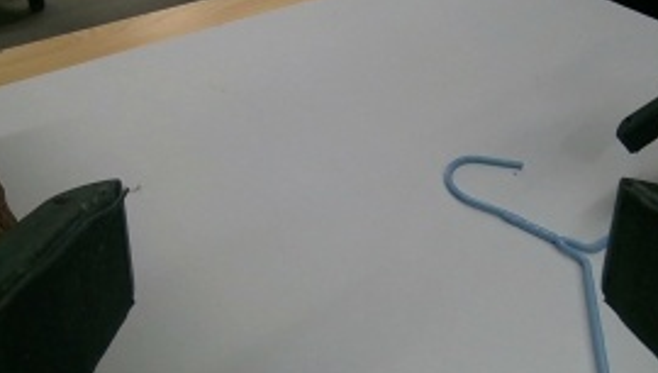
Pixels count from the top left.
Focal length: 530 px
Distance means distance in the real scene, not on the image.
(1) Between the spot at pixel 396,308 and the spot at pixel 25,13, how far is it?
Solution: 177.6cm
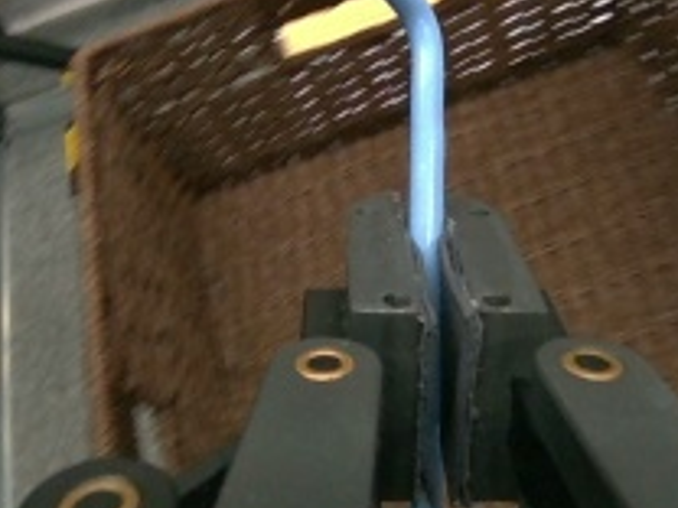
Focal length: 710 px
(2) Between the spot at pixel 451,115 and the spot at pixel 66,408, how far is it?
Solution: 88.9cm
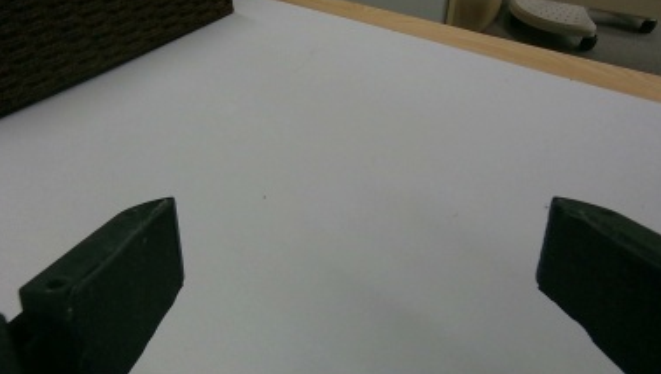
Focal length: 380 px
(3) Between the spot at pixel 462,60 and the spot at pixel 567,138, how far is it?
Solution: 14.3cm
